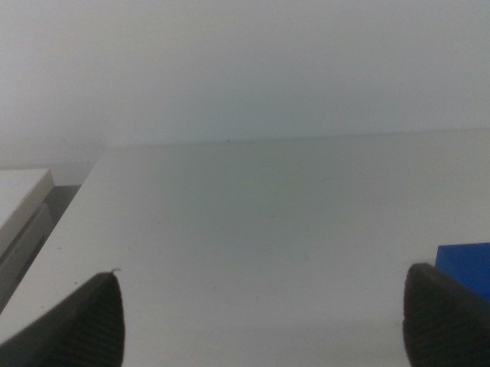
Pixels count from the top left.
1. Does the end effector need a leftward or rightward shift to align with the blue cube? Answer in a sentence.
In this image, the blue cube sits on the gripper's right.
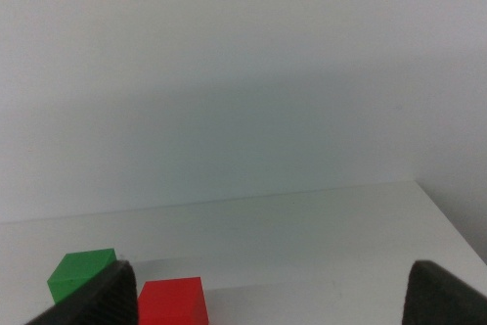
2. Does the end effector need a leftward or rightward shift to align with the red cube at pixel (172, 304)? Answer in a sentence.
In this image, the red cube at pixel (172, 304) sits on the gripper's left.
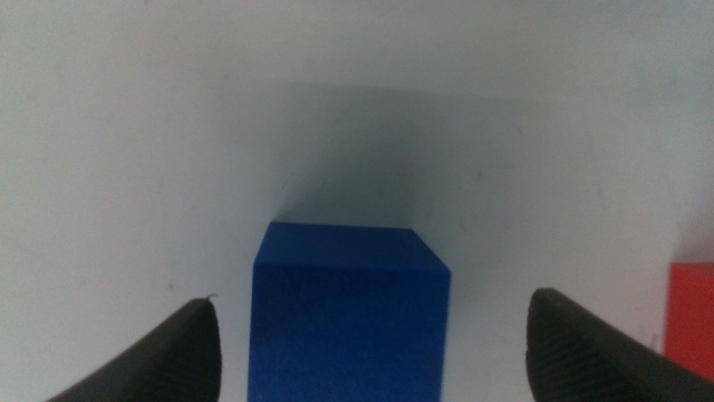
3. Does the end effector need a leftward or rightward shift to align with the red cube at pixel (690, 306)? Answer in a sentence.
In this image, the red cube at pixel (690, 306) sits on the gripper's right.
